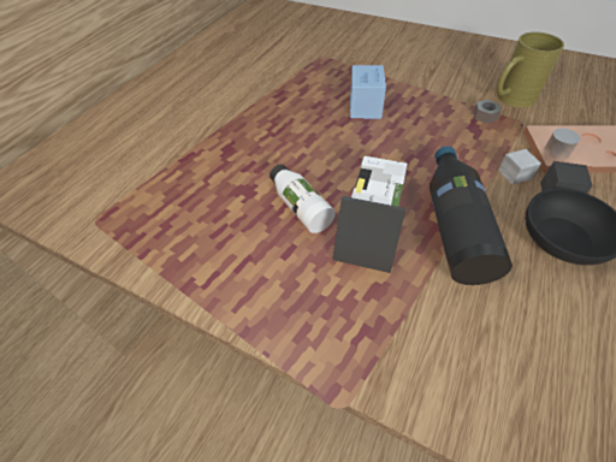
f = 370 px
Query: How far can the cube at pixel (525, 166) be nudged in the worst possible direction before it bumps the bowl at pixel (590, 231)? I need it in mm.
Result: 50
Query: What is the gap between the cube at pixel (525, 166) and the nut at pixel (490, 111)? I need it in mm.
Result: 110
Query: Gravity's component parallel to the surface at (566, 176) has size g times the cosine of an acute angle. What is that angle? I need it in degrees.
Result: 88
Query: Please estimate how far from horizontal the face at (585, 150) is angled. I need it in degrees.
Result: 1
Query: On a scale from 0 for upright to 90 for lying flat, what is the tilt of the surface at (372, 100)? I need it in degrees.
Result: 0
